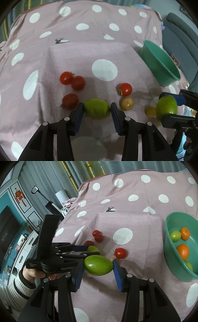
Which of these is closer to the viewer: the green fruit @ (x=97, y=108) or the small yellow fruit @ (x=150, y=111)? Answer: green fruit
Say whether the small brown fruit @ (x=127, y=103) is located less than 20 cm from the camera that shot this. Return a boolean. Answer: True
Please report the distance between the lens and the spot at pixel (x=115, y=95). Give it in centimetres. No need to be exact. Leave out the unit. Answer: 16
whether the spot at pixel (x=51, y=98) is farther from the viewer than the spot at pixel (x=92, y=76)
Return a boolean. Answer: False
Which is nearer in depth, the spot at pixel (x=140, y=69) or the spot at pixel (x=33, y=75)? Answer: spot at pixel (x=33, y=75)
